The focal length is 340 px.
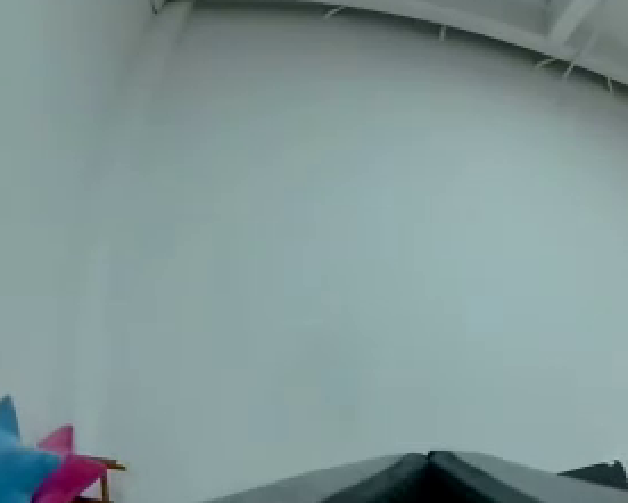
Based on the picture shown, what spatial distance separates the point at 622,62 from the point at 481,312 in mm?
1736

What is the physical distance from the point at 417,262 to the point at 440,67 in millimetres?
1022

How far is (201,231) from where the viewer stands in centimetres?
131.2

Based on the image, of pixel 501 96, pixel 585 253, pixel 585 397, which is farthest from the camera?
pixel 501 96

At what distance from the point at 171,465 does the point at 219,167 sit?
1.08m

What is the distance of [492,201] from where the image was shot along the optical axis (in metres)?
1.29

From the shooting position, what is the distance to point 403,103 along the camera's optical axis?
1453 millimetres

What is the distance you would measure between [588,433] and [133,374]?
173.9 centimetres

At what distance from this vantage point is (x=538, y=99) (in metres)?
1.46

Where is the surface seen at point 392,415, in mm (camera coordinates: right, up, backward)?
(242, -555, -1062)

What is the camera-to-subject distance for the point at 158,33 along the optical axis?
1590 mm

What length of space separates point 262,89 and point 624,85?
2142 millimetres

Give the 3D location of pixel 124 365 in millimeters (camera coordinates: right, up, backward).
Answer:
(-682, -372, -1177)

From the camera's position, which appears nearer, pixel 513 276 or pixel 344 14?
pixel 513 276

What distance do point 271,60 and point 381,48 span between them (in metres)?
0.51

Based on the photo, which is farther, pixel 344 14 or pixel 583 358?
pixel 344 14

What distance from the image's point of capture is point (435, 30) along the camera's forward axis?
1.61m

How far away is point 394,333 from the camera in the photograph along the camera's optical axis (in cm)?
114.8

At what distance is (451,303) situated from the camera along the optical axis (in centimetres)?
116.6

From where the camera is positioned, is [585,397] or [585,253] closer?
[585,397]

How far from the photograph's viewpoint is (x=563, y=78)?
1507mm

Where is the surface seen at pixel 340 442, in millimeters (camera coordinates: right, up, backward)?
(58, -630, -1049)

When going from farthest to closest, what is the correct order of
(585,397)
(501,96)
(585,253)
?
(501,96) > (585,253) > (585,397)
